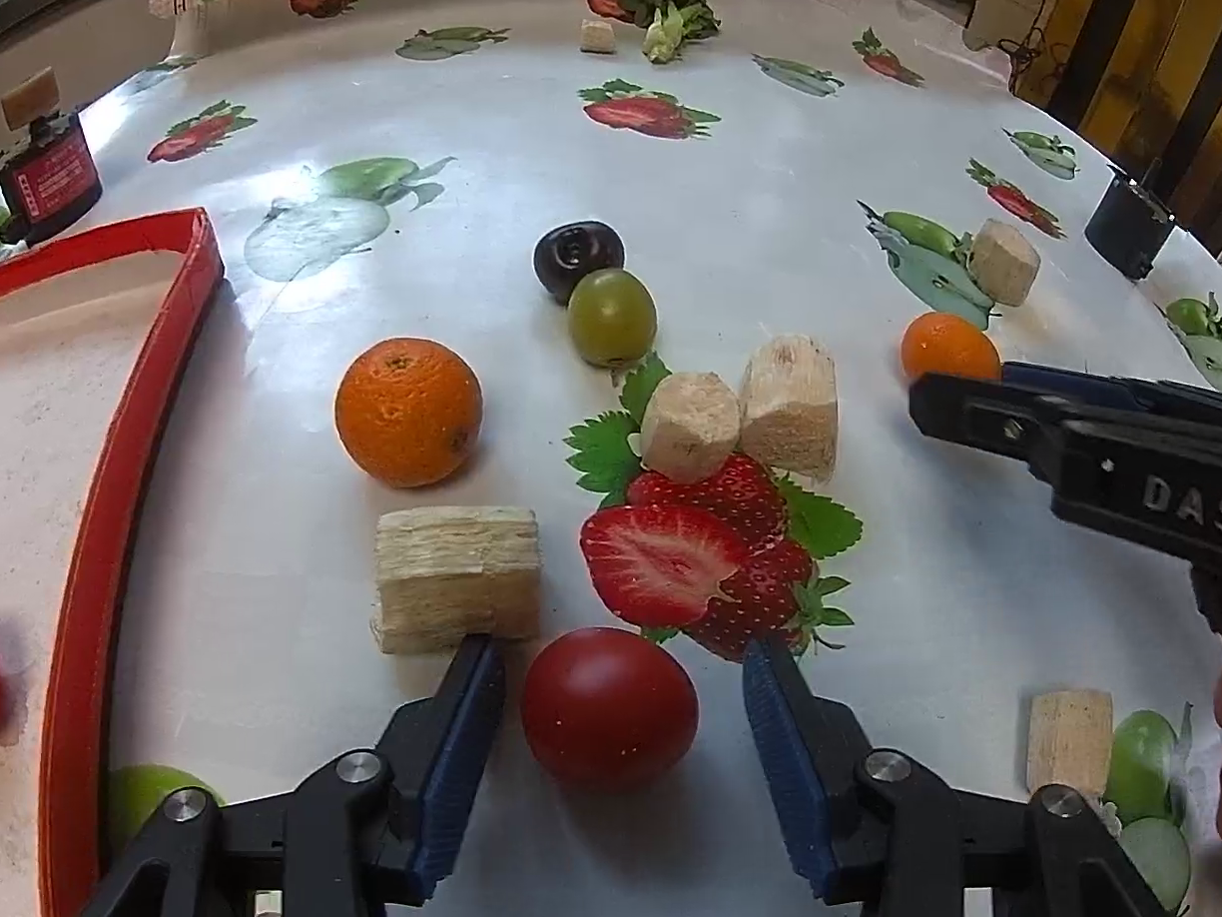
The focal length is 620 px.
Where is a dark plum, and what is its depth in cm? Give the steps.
Location: (578, 257)
Edges: (539, 280), (613, 230)
Apparent span = √((613 - 539)² + (280 - 230)²) = 89 px
True span ≈ 2.7 cm
Distance = focal length × true span / apparent span = 620 × 2.7 / 89 = 18.8 cm
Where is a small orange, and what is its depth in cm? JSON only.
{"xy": [948, 347], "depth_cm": 17.1}
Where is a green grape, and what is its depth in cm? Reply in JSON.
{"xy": [611, 317], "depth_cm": 16.2}
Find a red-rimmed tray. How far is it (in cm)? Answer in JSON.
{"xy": [134, 472], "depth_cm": 12.2}
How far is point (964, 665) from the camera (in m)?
0.139
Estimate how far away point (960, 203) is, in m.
0.296
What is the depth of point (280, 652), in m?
0.120
